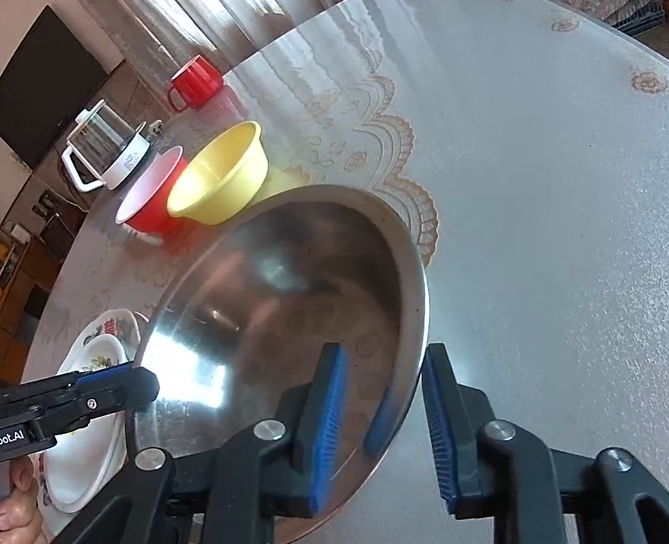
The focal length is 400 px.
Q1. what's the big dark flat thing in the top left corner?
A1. a tv or screen

Q2. is the red bowl @ (150, 199) more distant from the lens than the red mug @ (195, 83)
(yes/no)
A2. no

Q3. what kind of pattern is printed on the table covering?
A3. lacy, floral scalloped design

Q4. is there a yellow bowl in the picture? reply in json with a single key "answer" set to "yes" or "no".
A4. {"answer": "yes"}

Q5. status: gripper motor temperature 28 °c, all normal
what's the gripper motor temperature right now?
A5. 28 °c

